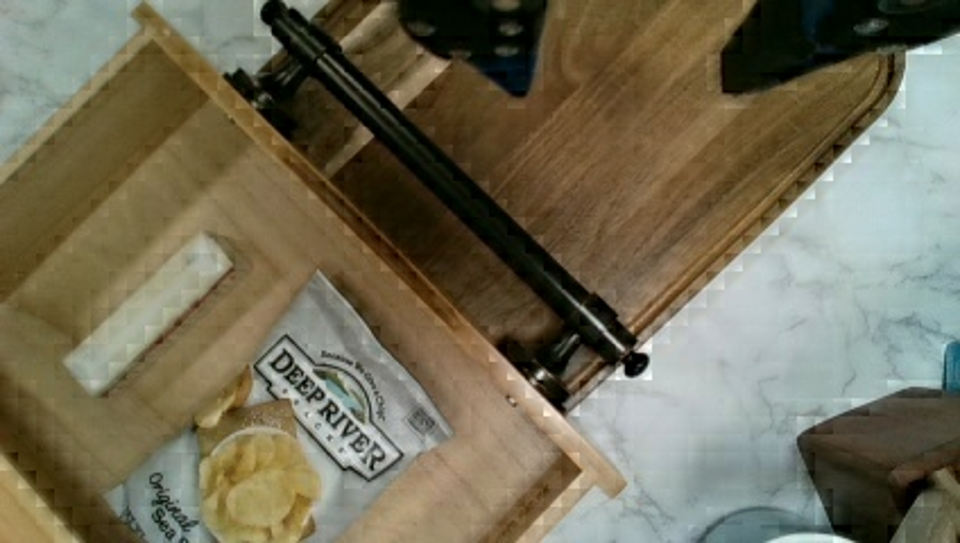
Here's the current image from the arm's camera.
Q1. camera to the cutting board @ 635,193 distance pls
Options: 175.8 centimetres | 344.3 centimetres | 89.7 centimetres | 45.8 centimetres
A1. 45.8 centimetres

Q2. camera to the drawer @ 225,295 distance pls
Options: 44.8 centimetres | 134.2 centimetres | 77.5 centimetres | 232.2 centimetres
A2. 44.8 centimetres

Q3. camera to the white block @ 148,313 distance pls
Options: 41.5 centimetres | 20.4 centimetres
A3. 41.5 centimetres

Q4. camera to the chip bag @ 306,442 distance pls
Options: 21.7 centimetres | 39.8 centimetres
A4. 39.8 centimetres

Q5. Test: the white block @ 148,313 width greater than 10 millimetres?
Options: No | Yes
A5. Yes

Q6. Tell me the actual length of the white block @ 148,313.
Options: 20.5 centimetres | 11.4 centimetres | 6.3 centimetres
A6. 11.4 centimetres

